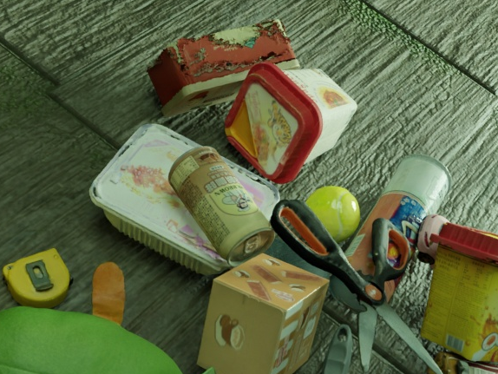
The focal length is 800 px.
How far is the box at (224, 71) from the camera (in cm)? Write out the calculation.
Edges: (152, 84), (290, 45)
Actual size across the line of sight ≈ 17.3 cm
Size in pixels = √((290 − 152)² + (84 − 45)²) = 143 px
Depth = focal length × actual size ÷ size in pixels = 800 × 17.3 ÷ 143 = 96.8 cm
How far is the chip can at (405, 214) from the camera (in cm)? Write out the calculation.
Edges: (435, 159), (363, 274)
Actual size across the line of sight ≈ 15.4 cm
Size in pixels = √((435 − 363)² + (274 − 159)²) = 136 px
Depth = focal length × actual size ÷ size in pixels = 800 × 15.4 ÷ 136 = 90.6 cm
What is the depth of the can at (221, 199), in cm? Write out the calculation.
Edges: (184, 153), (257, 254)
Actual size across the line of sight ≈ 12.4 cm
Size in pixels = √((257 − 184)² + (254 − 153)²) = 125 px
Depth = focal length × actual size ÷ size in pixels = 800 × 12.4 ÷ 125 = 79.4 cm
